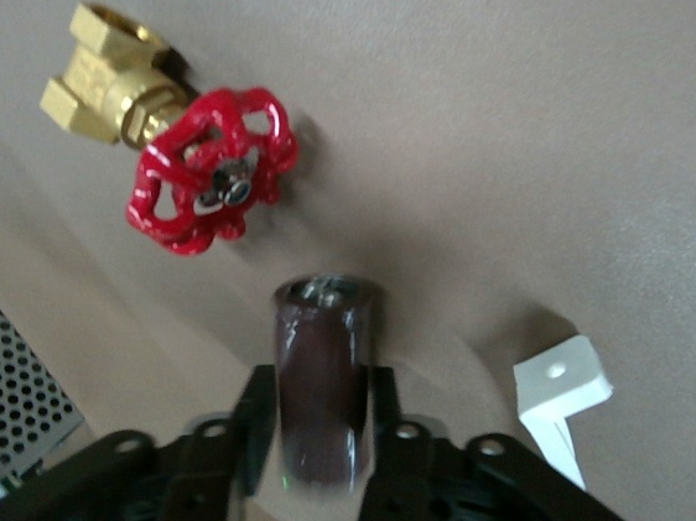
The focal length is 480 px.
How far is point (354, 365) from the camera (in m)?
0.140
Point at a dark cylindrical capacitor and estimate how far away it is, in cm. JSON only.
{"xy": [321, 310], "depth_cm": 13.4}
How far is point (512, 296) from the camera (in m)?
0.151
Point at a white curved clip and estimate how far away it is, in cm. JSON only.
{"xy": [564, 381], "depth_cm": 13.3}
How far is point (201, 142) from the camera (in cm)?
11.5
